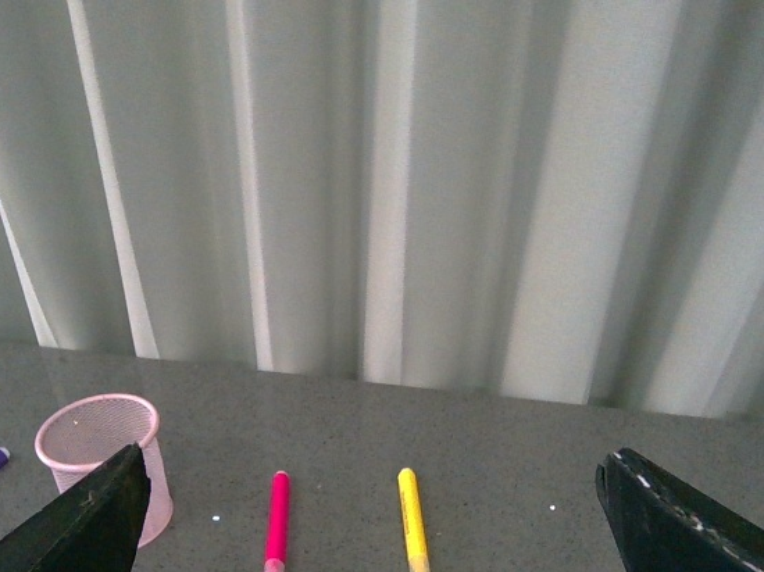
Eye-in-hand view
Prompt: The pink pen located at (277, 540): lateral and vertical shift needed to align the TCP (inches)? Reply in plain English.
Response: Jog 1.7 in to the left and 11.3 in down.

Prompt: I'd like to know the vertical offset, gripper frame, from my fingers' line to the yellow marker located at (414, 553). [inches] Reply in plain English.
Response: The yellow marker located at (414, 553) is 11.4 in down.

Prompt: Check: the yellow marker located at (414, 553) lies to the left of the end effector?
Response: no

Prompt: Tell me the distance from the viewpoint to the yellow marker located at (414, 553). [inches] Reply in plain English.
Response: The camera is 16.9 in from the yellow marker located at (414, 553).

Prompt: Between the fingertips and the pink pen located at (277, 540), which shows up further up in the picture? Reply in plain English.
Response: The fingertips are further up in the picture.

